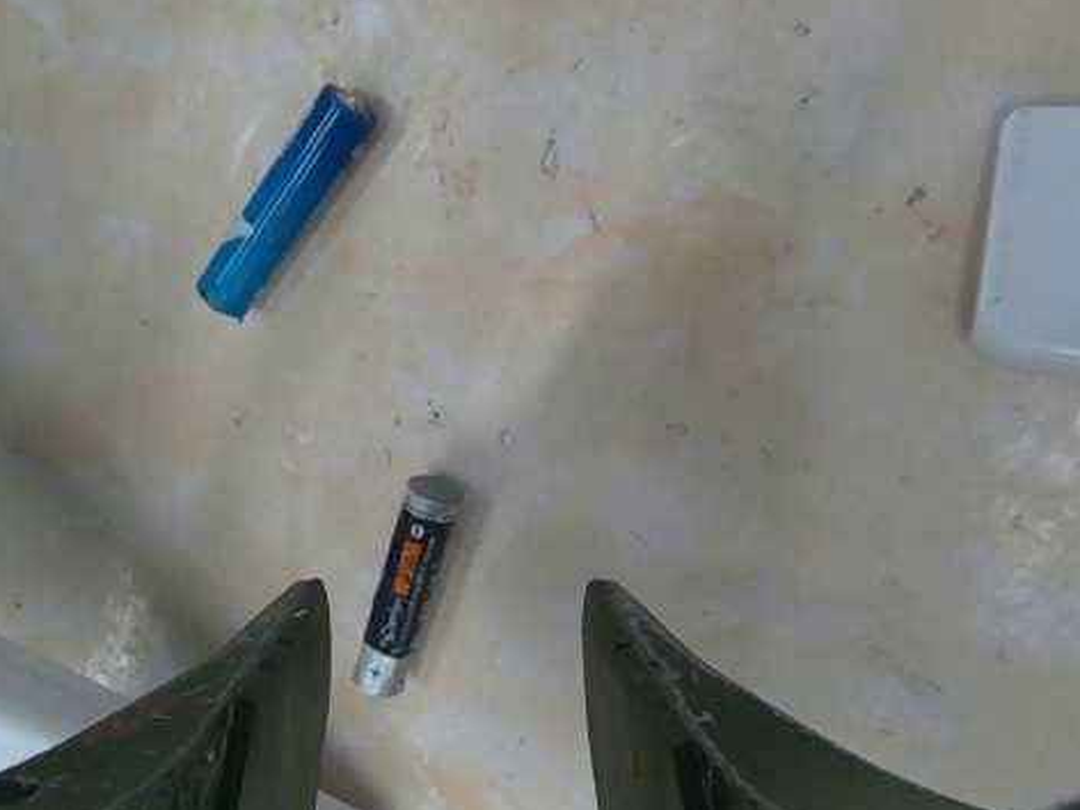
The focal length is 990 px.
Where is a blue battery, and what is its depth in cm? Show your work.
Pixel: (337, 126)
Endpoints: (216, 310), (357, 96)
Size in pixels = √((357 − 216)² + (310 − 96)²) = 256 px
Physical size ≈ 4.3 cm
Depth = focal length × physical size / size in pixels = 990 × 4.3 / 256 = 16.6 cm
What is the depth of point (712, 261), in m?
0.151
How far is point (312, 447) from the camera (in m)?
0.183
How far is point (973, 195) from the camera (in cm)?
13.7
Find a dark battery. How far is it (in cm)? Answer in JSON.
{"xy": [431, 502], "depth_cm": 16.7}
